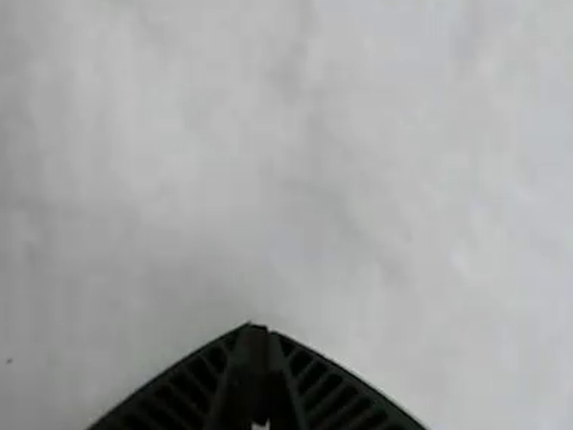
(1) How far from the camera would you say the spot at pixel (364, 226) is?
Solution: about 123 millimetres
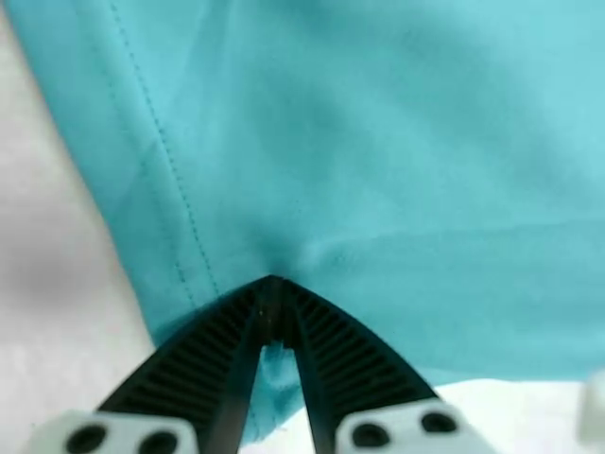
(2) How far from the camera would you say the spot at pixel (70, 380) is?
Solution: about 122 millimetres
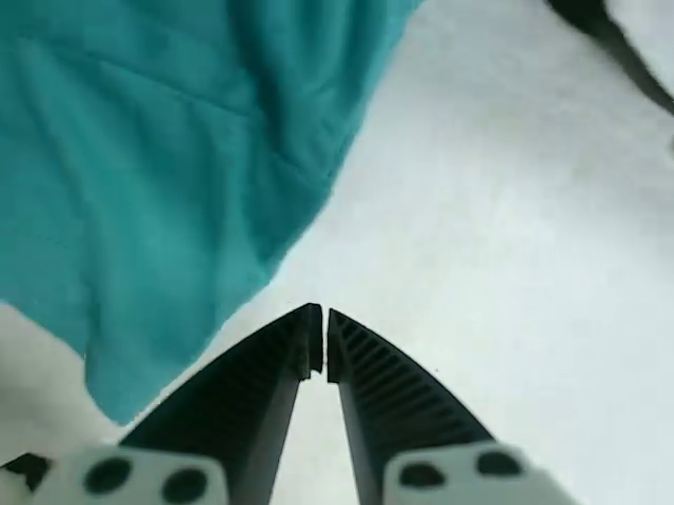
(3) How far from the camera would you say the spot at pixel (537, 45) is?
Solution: about 129 millimetres
